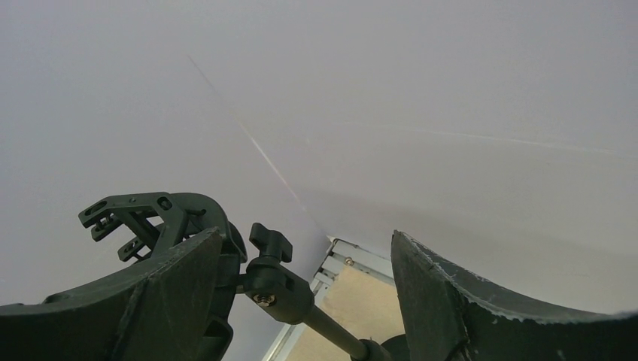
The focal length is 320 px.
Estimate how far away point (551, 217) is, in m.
0.206
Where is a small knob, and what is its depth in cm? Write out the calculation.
Pixel: (273, 246)
Edge pixels: (268, 255), (274, 230)
Apparent span = √((274 − 268)² + (255 − 230)²) = 26 px
True span ≈ 1.3 cm
Distance from the camera = focal length × true span ÷ apparent span = 320 × 1.3 ÷ 26 = 16.0 cm
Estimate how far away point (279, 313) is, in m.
0.149
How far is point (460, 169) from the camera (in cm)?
22.2
